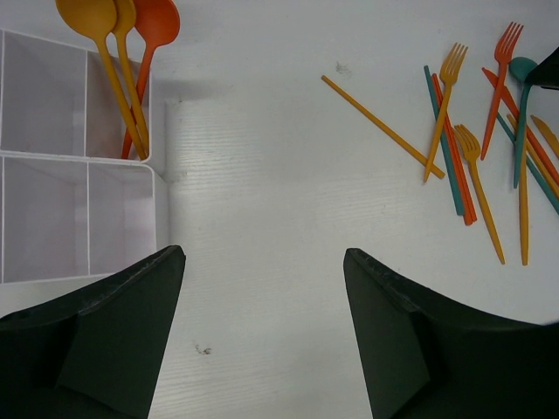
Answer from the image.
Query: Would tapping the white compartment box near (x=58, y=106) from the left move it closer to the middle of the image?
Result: Yes.
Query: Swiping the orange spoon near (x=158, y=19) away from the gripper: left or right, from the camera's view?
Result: Left.
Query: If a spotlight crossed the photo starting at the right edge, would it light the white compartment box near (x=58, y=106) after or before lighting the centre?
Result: After.
